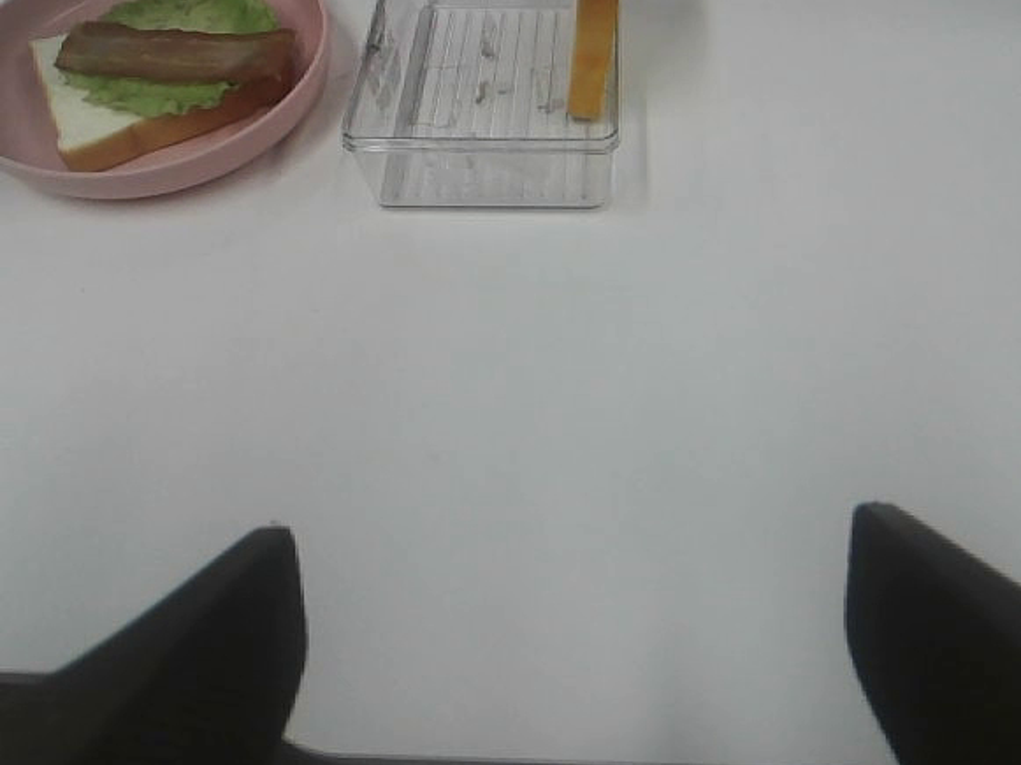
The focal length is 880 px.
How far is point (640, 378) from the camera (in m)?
0.39
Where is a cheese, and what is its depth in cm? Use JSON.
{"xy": [587, 80], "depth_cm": 45.8}
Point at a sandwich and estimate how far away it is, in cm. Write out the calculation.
Position in the image: (178, 62)
Edges: (49, 109), (278, 25)
Apparent size = sqrt((278 - 49)^2 + (109 - 25)^2) = 244 px
Actual size ≈ 12.7 cm
Depth = focal length * actual size / apparent size = 880 * 12.7 / 244 = 45.8 cm
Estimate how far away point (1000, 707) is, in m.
0.08
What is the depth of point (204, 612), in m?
0.09
